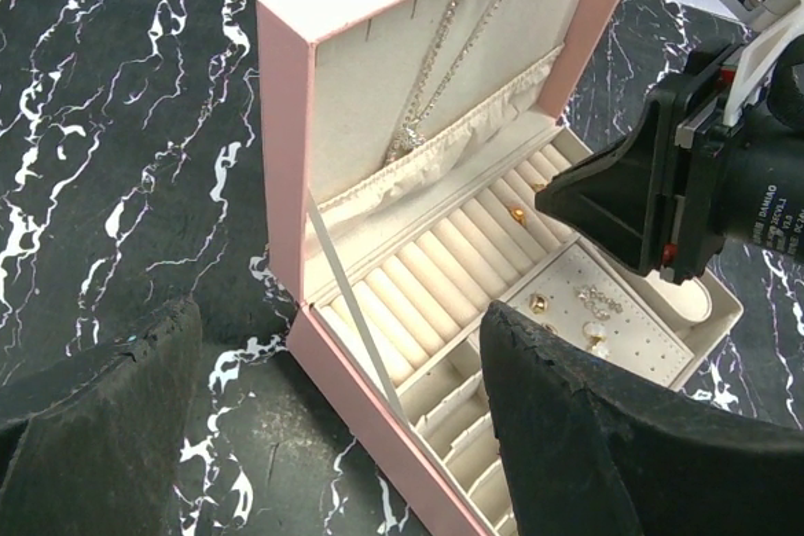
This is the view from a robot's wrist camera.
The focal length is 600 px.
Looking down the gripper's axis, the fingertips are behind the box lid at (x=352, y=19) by 3 in.
